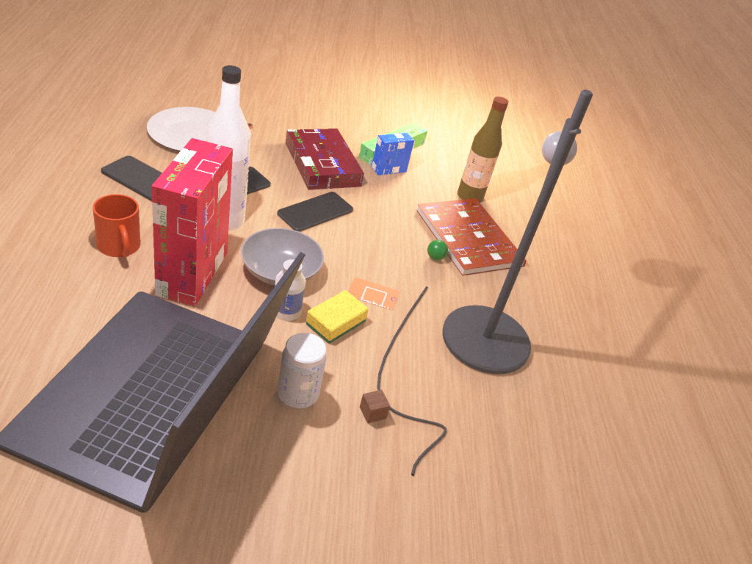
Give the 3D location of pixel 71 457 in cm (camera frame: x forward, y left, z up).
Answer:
(89.5, 38.7, -22.4)

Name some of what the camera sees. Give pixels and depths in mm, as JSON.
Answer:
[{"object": "ball", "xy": [437, 250], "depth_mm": 1325}, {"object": "book", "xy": [469, 236], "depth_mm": 1405}]

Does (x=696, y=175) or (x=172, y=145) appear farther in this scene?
(x=696, y=175)

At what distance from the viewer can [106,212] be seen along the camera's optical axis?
1209mm

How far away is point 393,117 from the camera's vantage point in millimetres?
1750

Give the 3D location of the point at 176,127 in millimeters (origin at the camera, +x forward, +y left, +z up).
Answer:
(1530, 434, 336)

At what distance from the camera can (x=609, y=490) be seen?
40.28 inches

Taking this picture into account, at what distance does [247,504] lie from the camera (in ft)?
2.96

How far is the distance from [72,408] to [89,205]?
473 mm

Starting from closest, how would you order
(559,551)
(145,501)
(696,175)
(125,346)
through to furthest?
(145,501) → (559,551) → (125,346) → (696,175)

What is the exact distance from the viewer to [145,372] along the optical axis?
1015 millimetres

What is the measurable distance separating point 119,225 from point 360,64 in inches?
39.66

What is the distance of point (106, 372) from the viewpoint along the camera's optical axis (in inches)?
39.47

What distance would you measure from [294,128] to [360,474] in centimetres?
91.7

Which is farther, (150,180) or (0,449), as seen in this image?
(150,180)

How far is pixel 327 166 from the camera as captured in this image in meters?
1.47

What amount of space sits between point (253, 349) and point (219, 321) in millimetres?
141

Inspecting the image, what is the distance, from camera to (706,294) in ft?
4.69
